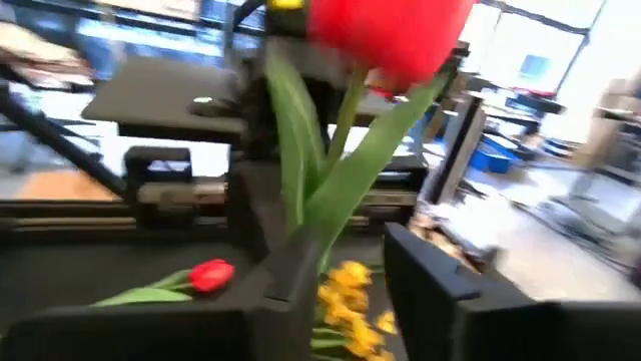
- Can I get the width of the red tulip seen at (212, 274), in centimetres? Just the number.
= 3.7
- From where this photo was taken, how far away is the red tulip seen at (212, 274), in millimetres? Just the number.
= 420
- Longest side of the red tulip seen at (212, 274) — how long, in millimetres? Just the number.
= 53
